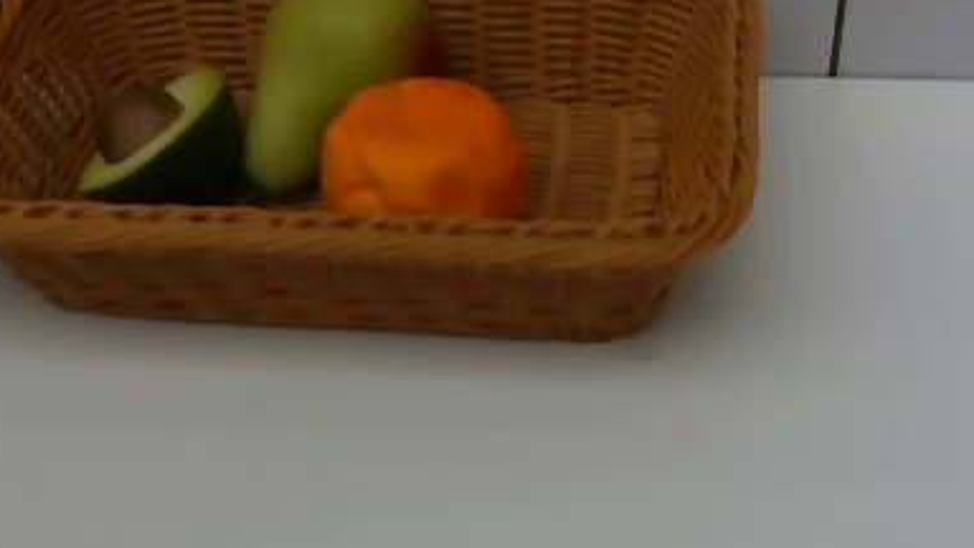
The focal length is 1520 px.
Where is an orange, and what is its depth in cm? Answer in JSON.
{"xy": [422, 145], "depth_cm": 53.2}
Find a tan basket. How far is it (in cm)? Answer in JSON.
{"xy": [620, 49], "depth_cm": 63.0}
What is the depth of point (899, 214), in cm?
61.1
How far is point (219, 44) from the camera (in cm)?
65.1
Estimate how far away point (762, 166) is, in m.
0.64
